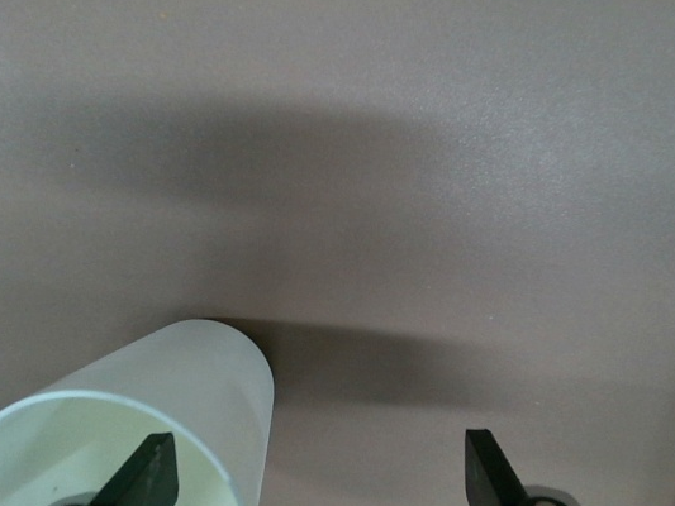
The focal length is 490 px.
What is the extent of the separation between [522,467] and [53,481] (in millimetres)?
170

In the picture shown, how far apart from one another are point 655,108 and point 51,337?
244 millimetres

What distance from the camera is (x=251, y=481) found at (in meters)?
0.128

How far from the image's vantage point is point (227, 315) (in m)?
0.193

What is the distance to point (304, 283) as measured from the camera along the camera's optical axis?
0.616ft

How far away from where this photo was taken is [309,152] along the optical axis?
17.8 cm

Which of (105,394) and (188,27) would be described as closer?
(105,394)

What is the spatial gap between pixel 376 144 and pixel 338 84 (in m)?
0.025

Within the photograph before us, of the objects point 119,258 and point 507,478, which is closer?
point 507,478

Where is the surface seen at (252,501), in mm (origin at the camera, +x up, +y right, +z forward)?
(-64, -22, 125)

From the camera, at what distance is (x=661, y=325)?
0.587 feet

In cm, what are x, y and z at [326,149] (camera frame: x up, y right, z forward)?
(3.7, -0.4, 17.7)

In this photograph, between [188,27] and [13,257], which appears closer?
[188,27]

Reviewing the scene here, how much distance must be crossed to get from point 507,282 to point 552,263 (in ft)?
0.059

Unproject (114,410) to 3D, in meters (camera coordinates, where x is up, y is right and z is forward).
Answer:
(-0.057, -0.080, 0.177)

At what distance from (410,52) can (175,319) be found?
0.133 m

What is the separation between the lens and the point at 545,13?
162 mm

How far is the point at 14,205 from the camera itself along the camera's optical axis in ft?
0.627

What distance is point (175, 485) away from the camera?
148 millimetres

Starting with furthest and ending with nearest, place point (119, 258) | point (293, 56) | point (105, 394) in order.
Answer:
1. point (119, 258)
2. point (293, 56)
3. point (105, 394)

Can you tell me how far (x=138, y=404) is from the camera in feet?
0.380

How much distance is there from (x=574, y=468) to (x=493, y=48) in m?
0.166

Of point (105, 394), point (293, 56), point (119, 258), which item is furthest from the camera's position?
point (119, 258)
